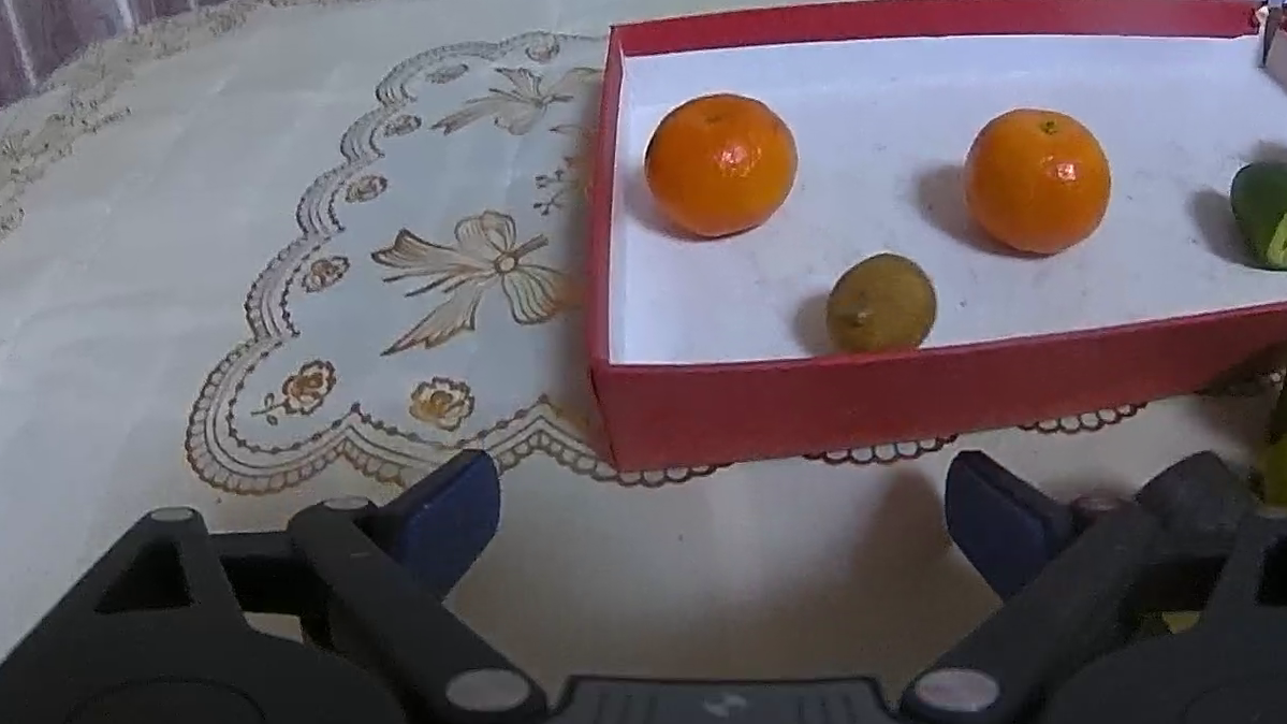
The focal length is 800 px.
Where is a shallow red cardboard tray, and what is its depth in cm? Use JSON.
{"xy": [713, 411], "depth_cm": 16.0}
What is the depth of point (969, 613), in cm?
14.0
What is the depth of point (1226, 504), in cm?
11.5
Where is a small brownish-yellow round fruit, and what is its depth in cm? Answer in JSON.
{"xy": [880, 305], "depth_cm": 18.4}
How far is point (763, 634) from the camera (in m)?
0.140
